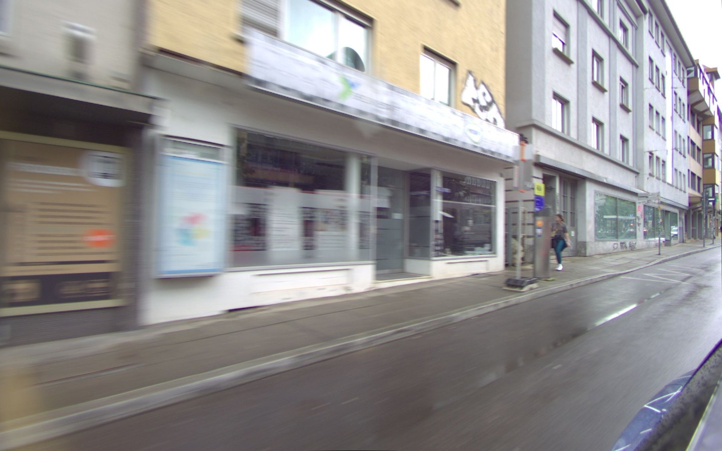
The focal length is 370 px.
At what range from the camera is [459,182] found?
9995mm

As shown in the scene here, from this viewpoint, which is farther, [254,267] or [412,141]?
[412,141]

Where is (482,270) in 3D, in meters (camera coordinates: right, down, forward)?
(3.50, 1.32, 10.32)

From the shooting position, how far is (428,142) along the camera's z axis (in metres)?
8.86

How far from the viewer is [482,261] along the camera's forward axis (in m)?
10.4

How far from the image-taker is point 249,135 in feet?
21.7

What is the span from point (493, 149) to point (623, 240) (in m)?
13.5

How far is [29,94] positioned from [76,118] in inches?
26.2

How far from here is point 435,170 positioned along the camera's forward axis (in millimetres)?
9330

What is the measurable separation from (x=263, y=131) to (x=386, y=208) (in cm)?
489

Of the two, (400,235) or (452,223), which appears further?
(452,223)

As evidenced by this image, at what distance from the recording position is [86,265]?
4.49 metres

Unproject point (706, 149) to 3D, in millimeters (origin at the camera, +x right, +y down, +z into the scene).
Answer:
(36129, -7190, 38512)

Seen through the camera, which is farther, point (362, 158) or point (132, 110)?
point (362, 158)

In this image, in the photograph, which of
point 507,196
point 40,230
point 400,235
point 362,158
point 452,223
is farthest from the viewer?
point 507,196

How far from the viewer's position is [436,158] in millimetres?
9054

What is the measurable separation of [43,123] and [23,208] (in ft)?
3.16

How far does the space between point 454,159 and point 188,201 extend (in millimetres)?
6665

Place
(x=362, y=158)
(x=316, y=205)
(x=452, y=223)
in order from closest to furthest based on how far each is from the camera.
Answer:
(x=316, y=205) → (x=362, y=158) → (x=452, y=223)

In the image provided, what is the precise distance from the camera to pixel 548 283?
862cm

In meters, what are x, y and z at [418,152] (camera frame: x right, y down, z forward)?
(1.44, -1.52, 8.59)

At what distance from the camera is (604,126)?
17.8 m

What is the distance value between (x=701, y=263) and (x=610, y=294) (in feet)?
32.9
